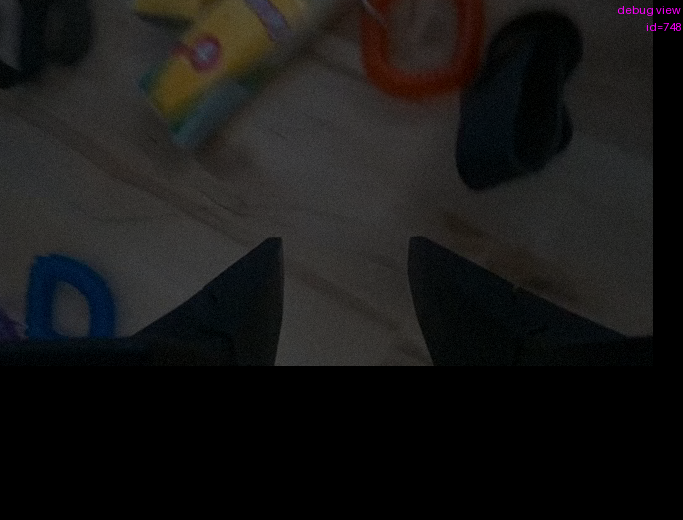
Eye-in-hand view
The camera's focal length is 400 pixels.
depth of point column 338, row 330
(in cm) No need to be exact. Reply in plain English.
It's about 16 centimeters away.

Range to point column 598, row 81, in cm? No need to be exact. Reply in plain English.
Its depth is about 14 centimeters.

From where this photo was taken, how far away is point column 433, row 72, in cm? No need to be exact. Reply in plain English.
15 centimeters from the camera.

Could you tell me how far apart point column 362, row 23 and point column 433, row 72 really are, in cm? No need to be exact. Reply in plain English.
Roughly 4 centimeters in a straight line.

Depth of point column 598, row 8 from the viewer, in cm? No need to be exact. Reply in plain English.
Approximately 14 centimeters.

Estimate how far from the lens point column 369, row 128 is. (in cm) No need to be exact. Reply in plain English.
Roughly 16 centimeters.

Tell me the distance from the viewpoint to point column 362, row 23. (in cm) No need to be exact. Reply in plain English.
16 centimeters, roughly.

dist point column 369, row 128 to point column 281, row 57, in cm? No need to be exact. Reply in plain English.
My estimate is 5 centimeters.

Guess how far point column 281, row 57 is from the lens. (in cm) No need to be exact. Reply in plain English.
Roughly 16 centimeters from the viewpoint.

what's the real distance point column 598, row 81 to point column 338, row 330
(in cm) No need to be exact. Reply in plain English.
Roughly 13 centimeters.

